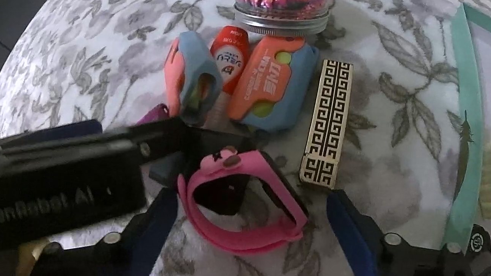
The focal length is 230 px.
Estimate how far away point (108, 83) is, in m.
0.190
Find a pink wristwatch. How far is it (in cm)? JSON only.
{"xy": [246, 202], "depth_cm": 13.2}
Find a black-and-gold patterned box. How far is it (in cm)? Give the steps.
Location: (330, 122)
Opposite edges: (311, 121), (346, 127)
Span in the image = √((346 - 311)² + (127 - 121)²) = 36 px
True span ≈ 2.0 cm
Depth = focal length × true span / span in the image = 230 × 2.0 / 36 = 12.8 cm
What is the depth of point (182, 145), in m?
0.116
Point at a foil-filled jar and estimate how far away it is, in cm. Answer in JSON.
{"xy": [282, 1], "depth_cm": 12.5}
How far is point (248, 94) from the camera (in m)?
0.132
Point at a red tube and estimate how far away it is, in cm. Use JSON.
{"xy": [231, 58], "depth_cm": 14.8}
